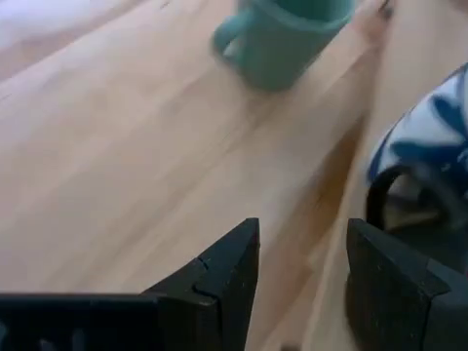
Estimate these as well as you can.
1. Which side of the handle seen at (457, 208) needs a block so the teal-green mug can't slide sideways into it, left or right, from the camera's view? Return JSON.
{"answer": "left"}
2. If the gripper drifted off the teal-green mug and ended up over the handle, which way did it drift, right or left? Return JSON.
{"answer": "right"}
